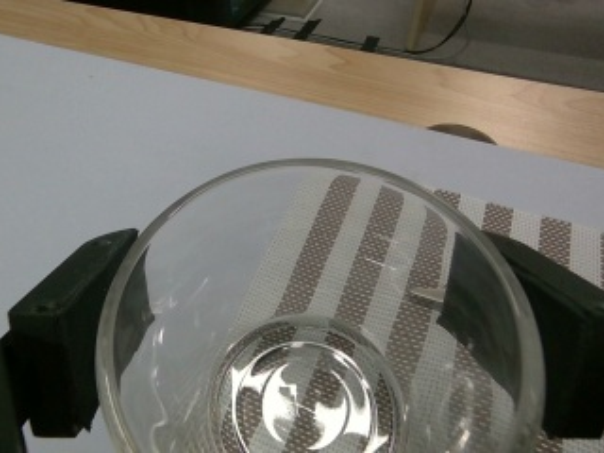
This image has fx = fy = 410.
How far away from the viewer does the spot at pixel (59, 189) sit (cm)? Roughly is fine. approximately 20 cm
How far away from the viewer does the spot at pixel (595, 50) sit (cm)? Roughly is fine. approximately 152 cm
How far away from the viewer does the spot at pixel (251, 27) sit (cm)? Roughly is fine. approximately 162 cm
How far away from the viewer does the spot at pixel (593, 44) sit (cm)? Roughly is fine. approximately 154 cm
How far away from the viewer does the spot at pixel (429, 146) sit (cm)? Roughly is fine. approximately 22 cm
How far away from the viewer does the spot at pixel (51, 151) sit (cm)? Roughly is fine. approximately 22 cm
